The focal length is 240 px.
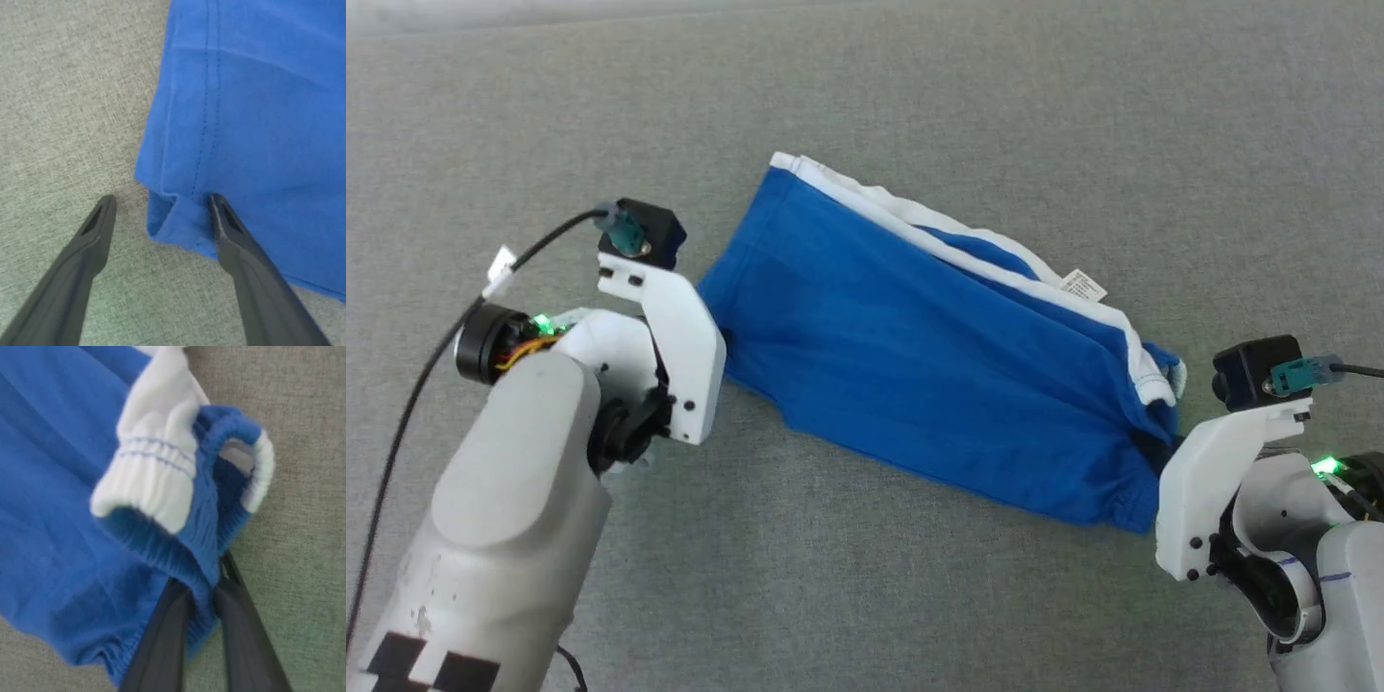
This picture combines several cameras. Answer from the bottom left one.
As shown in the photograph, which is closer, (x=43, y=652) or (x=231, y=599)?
(x=231, y=599)

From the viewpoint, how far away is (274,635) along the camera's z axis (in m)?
0.096

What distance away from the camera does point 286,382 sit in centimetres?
9.9

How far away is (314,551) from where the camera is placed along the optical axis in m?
0.092

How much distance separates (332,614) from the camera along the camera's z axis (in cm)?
9.0

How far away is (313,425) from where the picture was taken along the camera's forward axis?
94mm

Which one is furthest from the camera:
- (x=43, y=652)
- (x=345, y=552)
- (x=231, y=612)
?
(x=43, y=652)

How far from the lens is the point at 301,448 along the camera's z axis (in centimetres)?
9.5

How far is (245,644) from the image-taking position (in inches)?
2.27

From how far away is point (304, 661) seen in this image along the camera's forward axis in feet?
0.305

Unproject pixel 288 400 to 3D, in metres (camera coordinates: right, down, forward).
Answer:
(0.051, -0.052, 0.098)

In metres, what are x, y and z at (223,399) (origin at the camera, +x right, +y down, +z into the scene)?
(0.022, -0.054, 0.105)

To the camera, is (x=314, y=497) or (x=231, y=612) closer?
(x=231, y=612)

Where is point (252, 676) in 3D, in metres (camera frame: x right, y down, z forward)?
(0.018, 0.035, 0.051)

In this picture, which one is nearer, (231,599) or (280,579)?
(231,599)

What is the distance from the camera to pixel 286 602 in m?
0.095

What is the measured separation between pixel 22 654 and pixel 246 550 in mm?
127

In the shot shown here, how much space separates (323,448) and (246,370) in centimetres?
5.0

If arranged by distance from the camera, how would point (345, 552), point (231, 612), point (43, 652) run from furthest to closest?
point (43, 652) > point (345, 552) > point (231, 612)

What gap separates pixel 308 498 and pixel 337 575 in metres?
0.034

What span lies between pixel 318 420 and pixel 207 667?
0.119 meters

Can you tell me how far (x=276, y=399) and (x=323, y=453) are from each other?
3.1 centimetres
